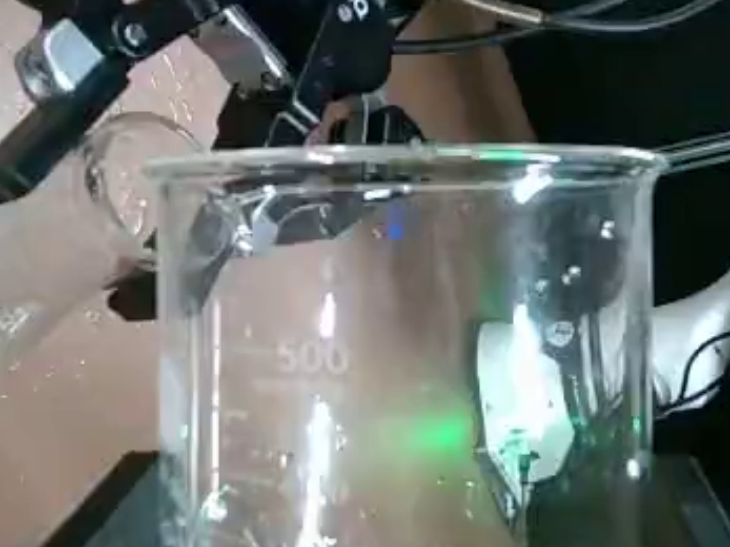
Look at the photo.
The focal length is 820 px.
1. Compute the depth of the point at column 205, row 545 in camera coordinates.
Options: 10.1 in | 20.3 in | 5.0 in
5.0 in
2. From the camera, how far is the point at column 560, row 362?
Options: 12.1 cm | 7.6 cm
12.1 cm
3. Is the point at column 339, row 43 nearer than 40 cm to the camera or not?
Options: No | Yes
Yes
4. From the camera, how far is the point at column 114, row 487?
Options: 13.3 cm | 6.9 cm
13.3 cm
